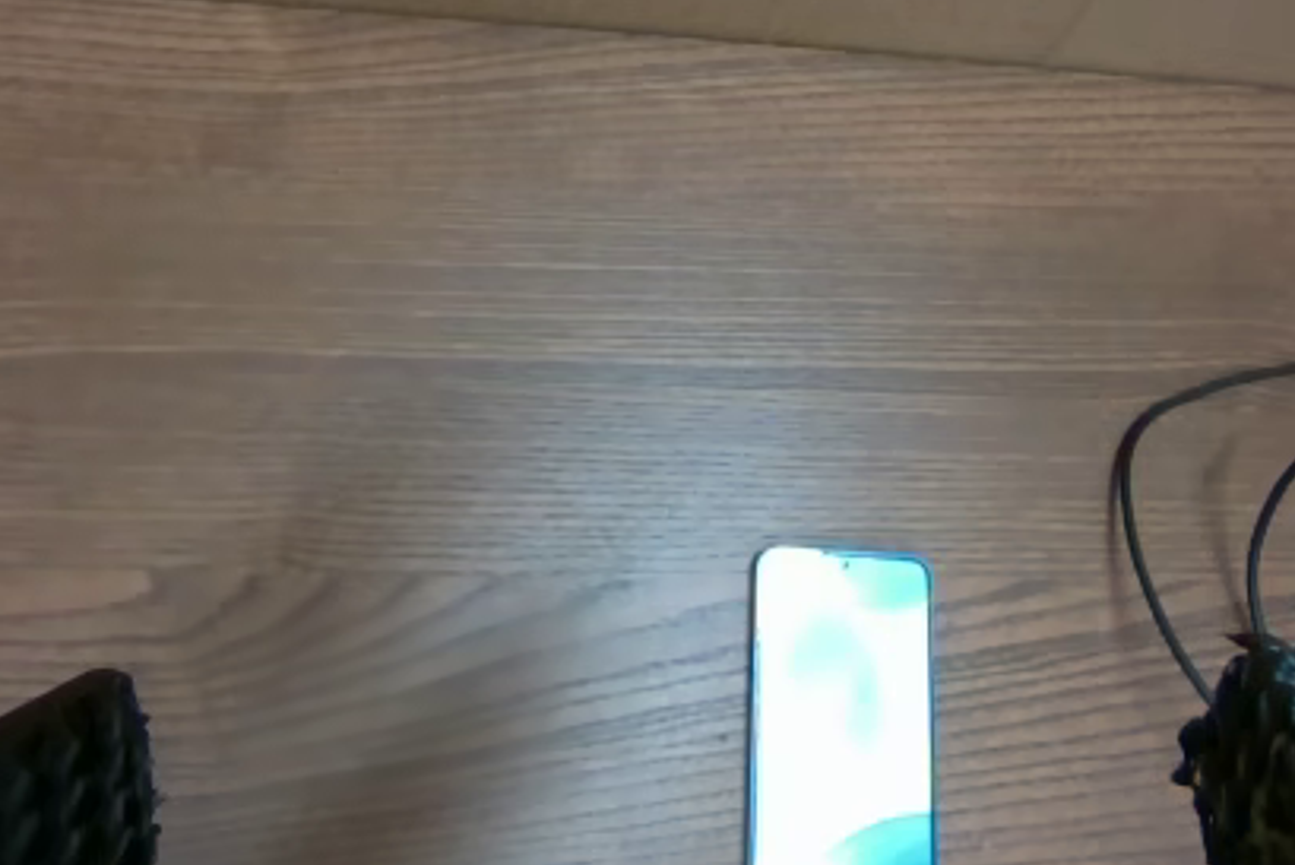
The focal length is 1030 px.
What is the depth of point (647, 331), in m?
0.45
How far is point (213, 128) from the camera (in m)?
0.45
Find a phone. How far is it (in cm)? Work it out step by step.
Pixel: (843, 831)
Opposite edges: (751, 738), (932, 738)
Span in the image = 932 - 751 = 181 px
Real span ≈ 7.5 cm
Distance = focal length × real span / span in the image = 1030 × 7.5 / 181 = 42.7 cm
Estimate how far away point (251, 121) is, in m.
0.45
